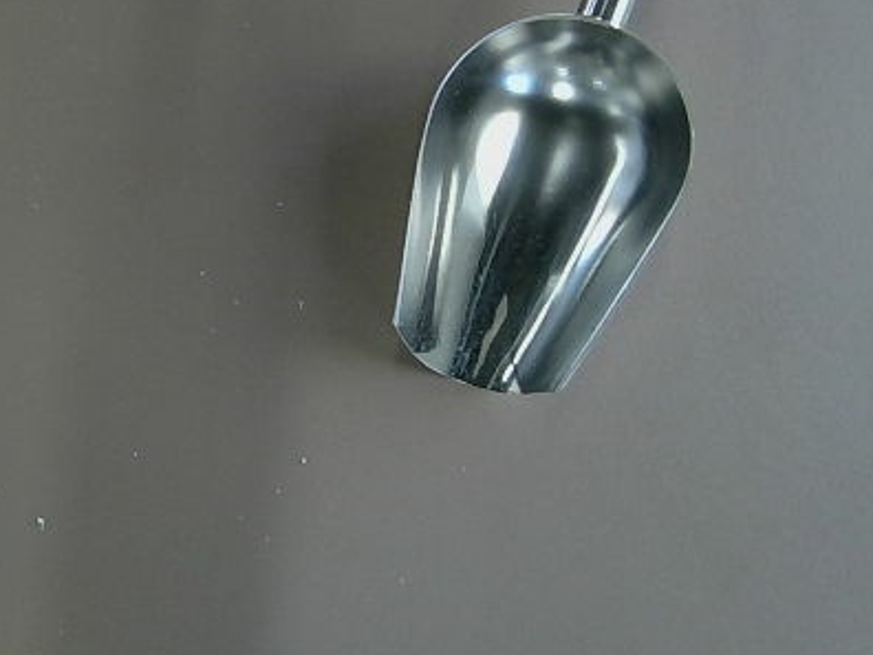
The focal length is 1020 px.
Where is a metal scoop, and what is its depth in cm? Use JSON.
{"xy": [554, 155], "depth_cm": 40.0}
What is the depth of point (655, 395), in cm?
41.2
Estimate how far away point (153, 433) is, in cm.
42.8
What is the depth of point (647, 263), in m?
0.416
